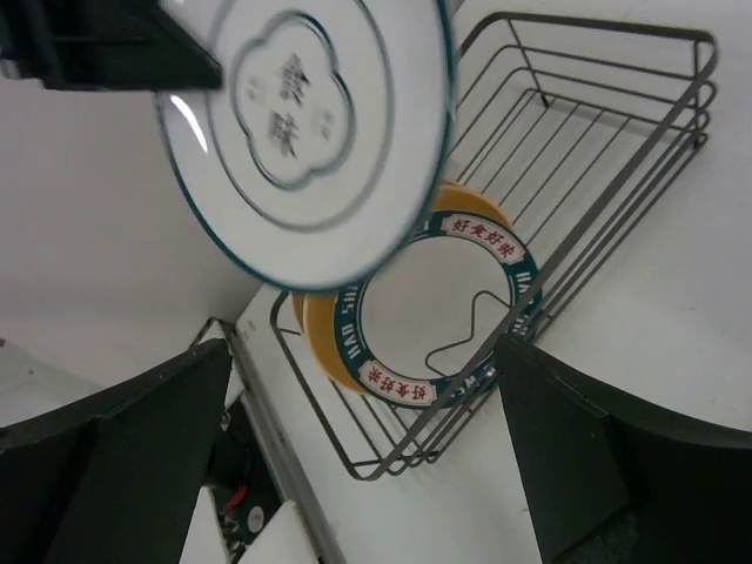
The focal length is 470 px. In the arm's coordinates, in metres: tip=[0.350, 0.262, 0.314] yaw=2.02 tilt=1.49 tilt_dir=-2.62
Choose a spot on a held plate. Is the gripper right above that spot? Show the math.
Held plate: at (311, 129)
Going straight down, the gripper lands at: (623, 479)
Error right in the picture ≈ -0.014 m
Error up in the picture ≈ 0.099 m
Picture right, in the arm's axes = (cos(yaw), sin(yaw)) = (cos(2.02), sin(2.02)) = (-0.434, 0.901)
Picture up, in the arm's axes = (-sin(yaw), cos(yaw)) = (-0.901, -0.434)
Move = error right × picture right + error up × picture up = -0.014 × (-0.434, 0.901) + 0.099 × (-0.901, -0.434) = (-0.083, -0.056) m
New position = tip + move = (0.350, 0.262) + (-0.083, -0.056) = (0.267, 0.206) m
Distance to move = √((-0.083)² + (-0.056)²) = 0.100 m
Lined up (within 0.02 m)? 0.100 ≥ 0.02, so no
